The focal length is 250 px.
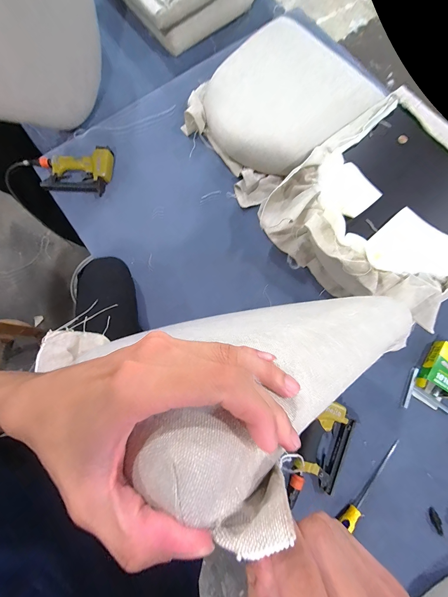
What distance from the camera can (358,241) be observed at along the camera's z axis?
546mm

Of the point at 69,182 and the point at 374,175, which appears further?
the point at 69,182

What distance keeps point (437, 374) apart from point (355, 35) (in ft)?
8.247

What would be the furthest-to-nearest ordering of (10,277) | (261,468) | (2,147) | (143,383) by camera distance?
(10,277) > (2,147) > (261,468) > (143,383)

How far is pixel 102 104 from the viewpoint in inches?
32.21

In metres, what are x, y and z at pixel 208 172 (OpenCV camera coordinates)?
(-0.046, -0.374, 0.750)

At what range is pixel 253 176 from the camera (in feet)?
2.395

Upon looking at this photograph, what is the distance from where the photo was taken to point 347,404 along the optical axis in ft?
2.185

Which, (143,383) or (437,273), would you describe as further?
(437,273)

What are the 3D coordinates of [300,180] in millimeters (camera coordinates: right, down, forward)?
(180, -277, 592)

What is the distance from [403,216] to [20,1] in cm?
91.6

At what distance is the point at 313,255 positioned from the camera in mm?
694

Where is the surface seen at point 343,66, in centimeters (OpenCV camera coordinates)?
(36.0, -70.1, 75.9)

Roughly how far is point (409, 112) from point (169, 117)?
0.669m

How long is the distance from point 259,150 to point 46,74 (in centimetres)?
56.3

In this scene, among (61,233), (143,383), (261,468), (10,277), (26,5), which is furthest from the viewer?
(10,277)

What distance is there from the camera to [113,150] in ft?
2.534

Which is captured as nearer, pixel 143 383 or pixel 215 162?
pixel 143 383

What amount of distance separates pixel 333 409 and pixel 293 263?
37.5cm

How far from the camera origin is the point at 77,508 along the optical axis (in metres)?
0.113

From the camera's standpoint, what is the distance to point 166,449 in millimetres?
116

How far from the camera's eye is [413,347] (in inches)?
25.98

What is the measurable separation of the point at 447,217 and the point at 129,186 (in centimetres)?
82.7
